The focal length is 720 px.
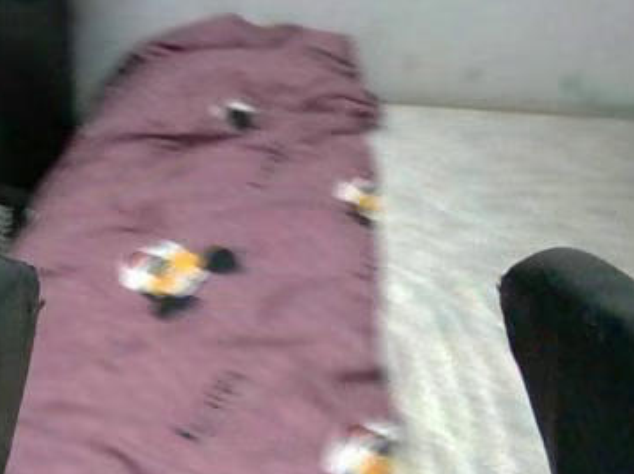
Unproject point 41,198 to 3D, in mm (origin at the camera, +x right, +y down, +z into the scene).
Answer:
(-363, -50, 924)

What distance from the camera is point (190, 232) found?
0.85 m

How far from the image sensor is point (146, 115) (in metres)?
1.07

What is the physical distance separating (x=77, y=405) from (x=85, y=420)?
0.02 metres

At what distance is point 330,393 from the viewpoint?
0.63m

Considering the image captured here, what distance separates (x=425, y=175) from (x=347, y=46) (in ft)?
1.10

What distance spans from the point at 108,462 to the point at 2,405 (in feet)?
1.60

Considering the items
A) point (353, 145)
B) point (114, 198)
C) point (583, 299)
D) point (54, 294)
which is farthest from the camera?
point (353, 145)

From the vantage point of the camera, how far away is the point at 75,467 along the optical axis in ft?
1.72

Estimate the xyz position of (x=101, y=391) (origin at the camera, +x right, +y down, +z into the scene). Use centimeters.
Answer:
(-18.3, 13.3, 60.3)

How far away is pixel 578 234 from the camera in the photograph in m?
0.97

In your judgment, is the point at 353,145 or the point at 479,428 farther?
the point at 353,145

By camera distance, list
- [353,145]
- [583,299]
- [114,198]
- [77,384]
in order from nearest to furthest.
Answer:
[583,299] < [77,384] < [114,198] < [353,145]

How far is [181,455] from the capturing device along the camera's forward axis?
0.55m

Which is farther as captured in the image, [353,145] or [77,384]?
[353,145]

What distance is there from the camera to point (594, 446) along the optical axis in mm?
86

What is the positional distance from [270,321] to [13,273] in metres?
0.64

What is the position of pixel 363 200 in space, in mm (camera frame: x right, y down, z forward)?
(59, -47, 969)

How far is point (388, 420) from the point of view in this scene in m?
0.62

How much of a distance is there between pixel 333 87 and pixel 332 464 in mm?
769

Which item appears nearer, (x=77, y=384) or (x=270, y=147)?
(x=77, y=384)

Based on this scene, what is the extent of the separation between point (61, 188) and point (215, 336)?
368mm

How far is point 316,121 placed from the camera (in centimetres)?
113.7
